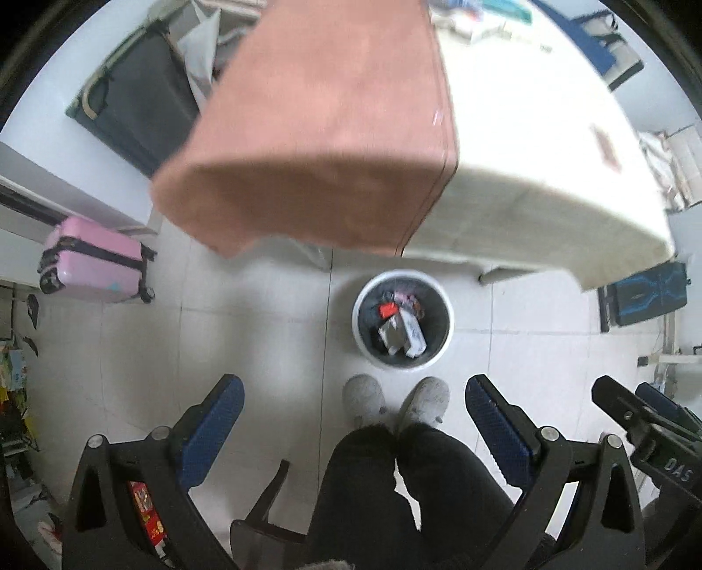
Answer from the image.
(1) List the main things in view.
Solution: A table with brown and cream cloths, a round trash bin, a pink suitcase, a person's legs and shoes, and two gripper jaws are in view.
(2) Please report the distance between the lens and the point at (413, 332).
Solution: 66 cm or so.
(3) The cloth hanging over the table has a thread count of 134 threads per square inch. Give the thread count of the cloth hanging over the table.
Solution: 134 threads per square inch
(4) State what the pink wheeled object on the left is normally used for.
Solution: Carrying belongings when travelling
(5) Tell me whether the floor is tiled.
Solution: Yes, it is.
